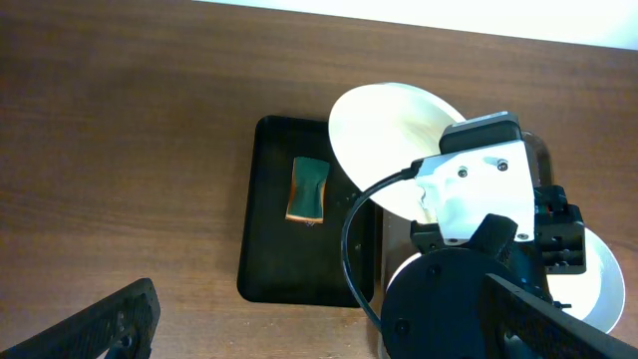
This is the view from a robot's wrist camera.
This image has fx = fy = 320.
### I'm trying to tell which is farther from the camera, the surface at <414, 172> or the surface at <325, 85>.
the surface at <325, 85>

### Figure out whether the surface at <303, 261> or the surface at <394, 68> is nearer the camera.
the surface at <303, 261>

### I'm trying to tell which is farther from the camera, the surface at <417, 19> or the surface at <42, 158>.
the surface at <417, 19>

